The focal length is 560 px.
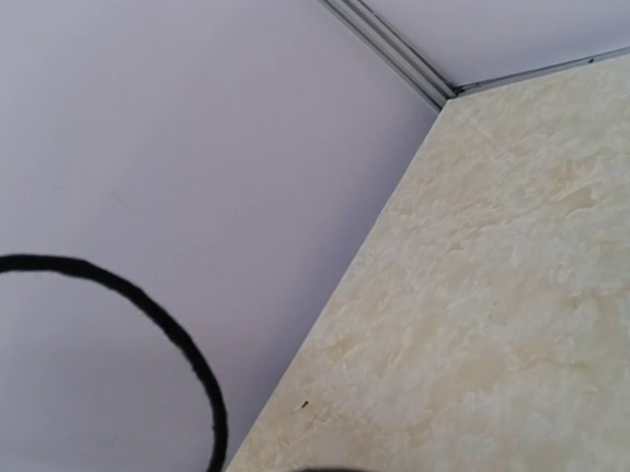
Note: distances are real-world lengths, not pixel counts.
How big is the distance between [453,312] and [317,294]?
0.302 meters

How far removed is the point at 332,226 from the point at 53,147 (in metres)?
0.393

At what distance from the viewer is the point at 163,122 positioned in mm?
698

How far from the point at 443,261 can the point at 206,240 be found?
0.312m

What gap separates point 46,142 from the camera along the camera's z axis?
63.6 centimetres

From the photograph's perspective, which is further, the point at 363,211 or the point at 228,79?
the point at 363,211

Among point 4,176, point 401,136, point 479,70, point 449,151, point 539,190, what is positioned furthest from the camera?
point 401,136

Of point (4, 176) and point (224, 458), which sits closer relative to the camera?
point (4, 176)

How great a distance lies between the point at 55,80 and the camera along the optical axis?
0.638 metres

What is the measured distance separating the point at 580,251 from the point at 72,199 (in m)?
0.562

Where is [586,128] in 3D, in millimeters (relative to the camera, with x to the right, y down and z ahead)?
(271, -108, 520)

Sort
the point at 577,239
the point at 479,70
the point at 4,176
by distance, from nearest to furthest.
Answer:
the point at 577,239 → the point at 4,176 → the point at 479,70

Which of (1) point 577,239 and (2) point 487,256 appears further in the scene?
(2) point 487,256

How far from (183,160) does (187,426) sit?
354mm

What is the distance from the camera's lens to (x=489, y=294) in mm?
499

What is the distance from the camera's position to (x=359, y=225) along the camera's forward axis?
825 millimetres

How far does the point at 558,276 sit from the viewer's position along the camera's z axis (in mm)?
443

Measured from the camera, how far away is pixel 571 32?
606 mm

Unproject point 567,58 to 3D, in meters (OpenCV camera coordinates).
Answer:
(0.315, -0.223, 0.647)

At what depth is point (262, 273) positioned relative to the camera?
0.761m

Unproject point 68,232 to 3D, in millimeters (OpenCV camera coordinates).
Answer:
(-301, -5, 651)

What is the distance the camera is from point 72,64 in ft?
2.119

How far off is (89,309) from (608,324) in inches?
22.55
